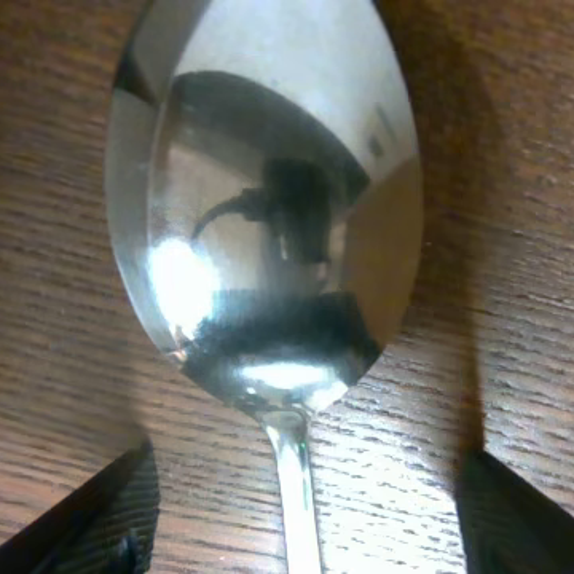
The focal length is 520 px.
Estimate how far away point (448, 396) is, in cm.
9.1
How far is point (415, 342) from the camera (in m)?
0.09
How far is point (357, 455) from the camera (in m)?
0.10
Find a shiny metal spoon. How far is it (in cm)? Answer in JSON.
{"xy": [262, 169], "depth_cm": 6.6}
